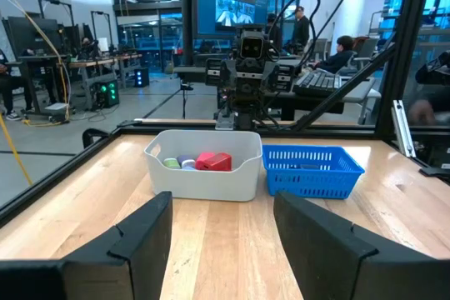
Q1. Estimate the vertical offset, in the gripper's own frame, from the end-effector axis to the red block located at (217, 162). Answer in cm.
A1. down by 12.7 centimeters

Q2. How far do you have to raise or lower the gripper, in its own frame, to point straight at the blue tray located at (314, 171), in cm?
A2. down by 11.5 centimeters

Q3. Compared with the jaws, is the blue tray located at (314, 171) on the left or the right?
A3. right

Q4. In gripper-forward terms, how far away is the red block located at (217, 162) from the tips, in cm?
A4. 35.4 centimeters

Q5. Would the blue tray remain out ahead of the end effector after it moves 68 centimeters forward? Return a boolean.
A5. false

